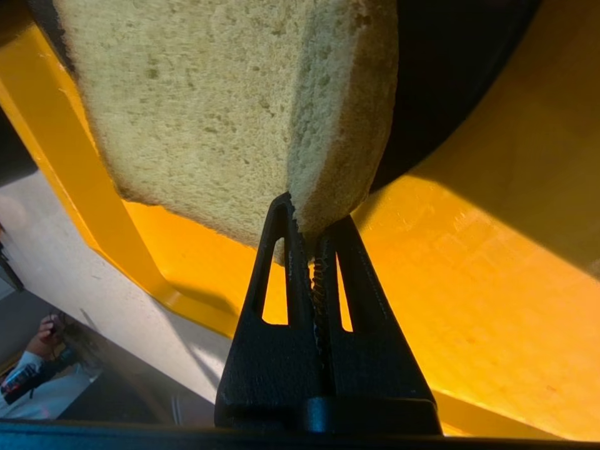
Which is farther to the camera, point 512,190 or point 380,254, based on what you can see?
point 380,254

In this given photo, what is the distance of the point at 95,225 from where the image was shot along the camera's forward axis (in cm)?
27.4

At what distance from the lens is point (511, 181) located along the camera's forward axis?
4.53 inches

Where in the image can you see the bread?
(215, 107)

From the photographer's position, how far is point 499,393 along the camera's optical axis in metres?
0.160

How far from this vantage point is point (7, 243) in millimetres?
672

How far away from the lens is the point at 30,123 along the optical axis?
0.783ft

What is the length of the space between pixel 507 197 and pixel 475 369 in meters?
0.078

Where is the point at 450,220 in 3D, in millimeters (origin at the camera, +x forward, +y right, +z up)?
(133, 48, 1)

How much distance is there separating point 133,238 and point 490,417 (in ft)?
0.799

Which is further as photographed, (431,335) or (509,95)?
(431,335)

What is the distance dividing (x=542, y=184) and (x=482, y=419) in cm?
10.6

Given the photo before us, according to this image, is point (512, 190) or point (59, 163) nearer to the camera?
point (512, 190)

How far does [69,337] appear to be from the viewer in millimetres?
1152

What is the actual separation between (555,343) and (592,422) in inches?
1.29

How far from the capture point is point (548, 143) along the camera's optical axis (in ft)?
0.347

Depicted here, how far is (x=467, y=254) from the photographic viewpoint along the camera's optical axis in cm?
13.6

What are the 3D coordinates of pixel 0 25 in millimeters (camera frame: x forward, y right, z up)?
(163, -129, 86)
